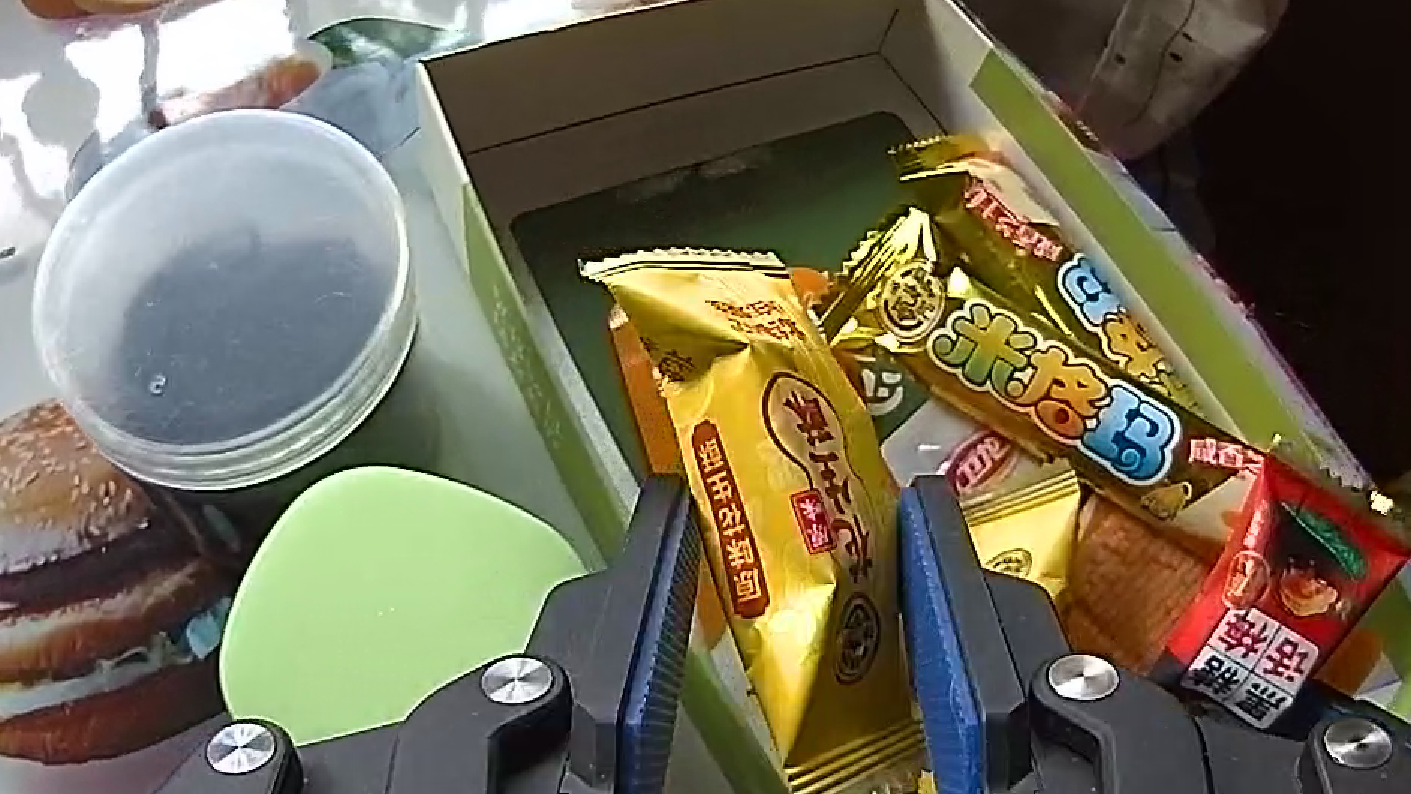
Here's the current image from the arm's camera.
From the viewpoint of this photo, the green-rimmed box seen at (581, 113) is 23 cm away.
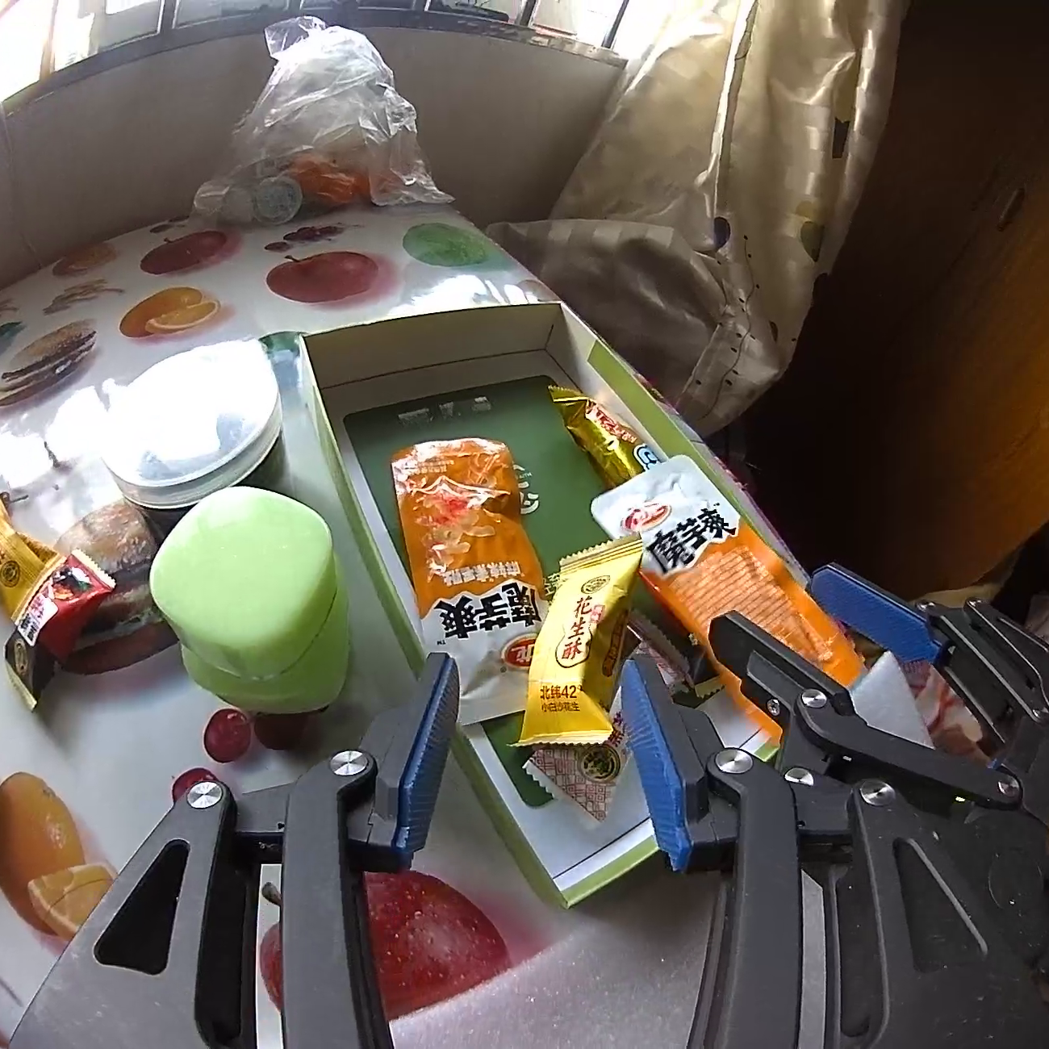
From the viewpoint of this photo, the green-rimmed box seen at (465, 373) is 26 cm away.
